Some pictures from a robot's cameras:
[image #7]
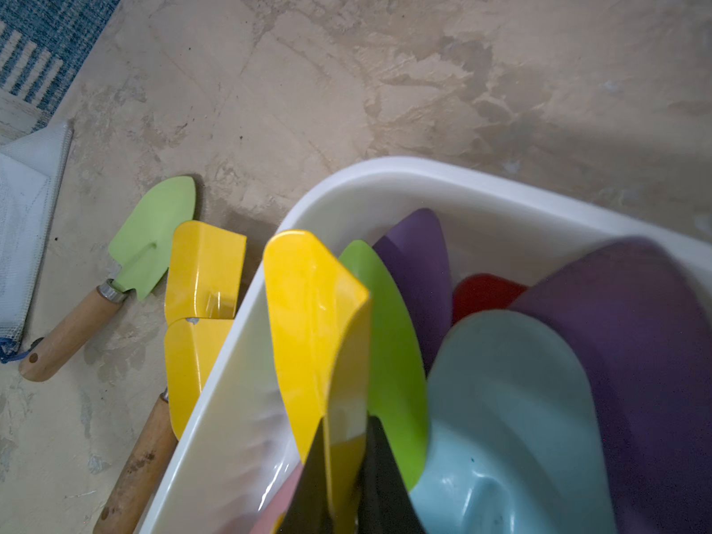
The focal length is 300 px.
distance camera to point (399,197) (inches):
4.8
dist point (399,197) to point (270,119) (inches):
6.1
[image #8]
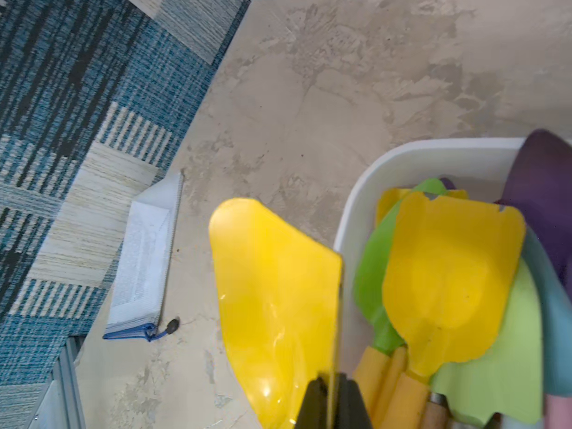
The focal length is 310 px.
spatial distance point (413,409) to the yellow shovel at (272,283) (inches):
4.5
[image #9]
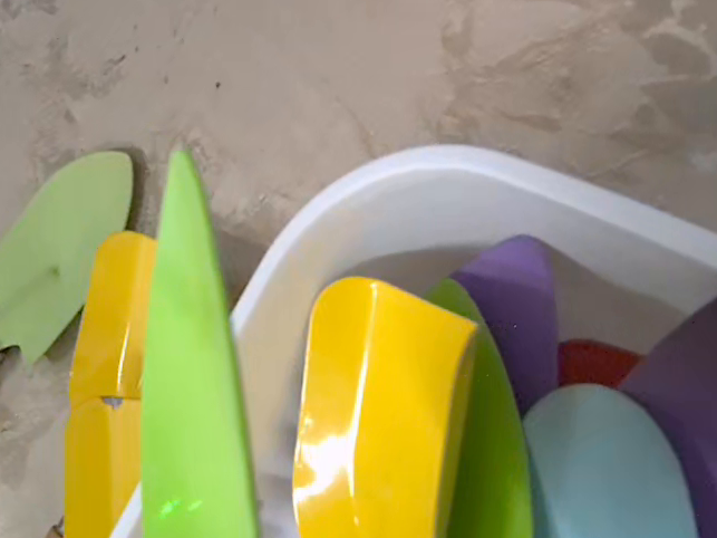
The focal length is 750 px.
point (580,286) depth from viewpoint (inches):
7.4
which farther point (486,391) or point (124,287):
point (124,287)
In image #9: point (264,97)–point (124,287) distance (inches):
3.6
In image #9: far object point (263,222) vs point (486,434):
point (263,222)
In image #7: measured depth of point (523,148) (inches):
6.2
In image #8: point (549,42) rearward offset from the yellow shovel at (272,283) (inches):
3.7
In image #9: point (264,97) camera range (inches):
12.2
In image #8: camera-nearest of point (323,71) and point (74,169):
point (323,71)
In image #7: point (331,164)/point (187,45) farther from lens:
point (187,45)
